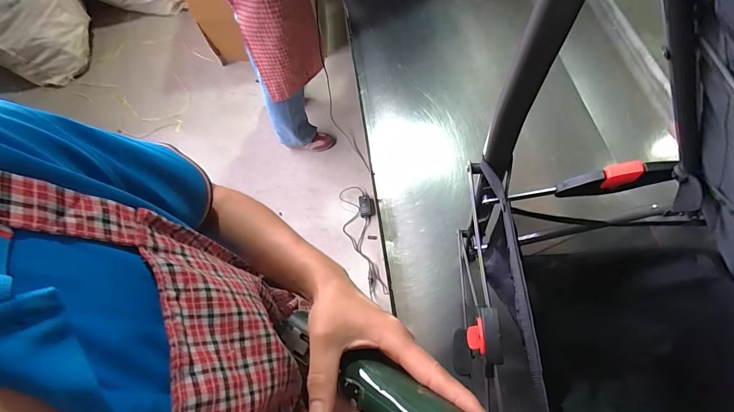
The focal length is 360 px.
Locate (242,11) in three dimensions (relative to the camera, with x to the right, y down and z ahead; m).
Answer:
(-0.349, -0.544, 1.008)

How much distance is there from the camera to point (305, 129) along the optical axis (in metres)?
1.628

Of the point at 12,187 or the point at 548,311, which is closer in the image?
the point at 12,187

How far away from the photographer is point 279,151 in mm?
1688

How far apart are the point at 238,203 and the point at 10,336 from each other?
0.841ft

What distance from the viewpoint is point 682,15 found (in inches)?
8.16

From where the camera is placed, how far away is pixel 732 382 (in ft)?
1.430

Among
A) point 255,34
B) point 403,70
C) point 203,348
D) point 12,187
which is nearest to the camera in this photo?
point 12,187

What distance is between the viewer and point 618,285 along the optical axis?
51.2cm

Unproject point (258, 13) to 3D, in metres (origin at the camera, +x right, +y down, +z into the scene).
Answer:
(-0.308, -0.548, 1.027)

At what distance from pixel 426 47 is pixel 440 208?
0.463 meters

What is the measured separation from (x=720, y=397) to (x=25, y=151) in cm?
70.9

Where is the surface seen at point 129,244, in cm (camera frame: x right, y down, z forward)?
(-14.7, 2.4, 22.3)

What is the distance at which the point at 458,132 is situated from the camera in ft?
2.822

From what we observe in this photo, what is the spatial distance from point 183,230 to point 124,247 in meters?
0.059

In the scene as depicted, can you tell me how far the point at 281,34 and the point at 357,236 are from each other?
81.2 cm

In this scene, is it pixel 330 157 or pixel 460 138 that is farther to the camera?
pixel 330 157

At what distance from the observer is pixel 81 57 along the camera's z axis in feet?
5.447

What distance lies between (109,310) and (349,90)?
5.344 feet

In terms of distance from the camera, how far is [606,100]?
955 mm

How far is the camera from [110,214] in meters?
0.220

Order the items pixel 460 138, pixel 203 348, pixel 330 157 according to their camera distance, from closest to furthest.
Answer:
pixel 203 348
pixel 460 138
pixel 330 157

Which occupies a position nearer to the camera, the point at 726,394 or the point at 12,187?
the point at 12,187
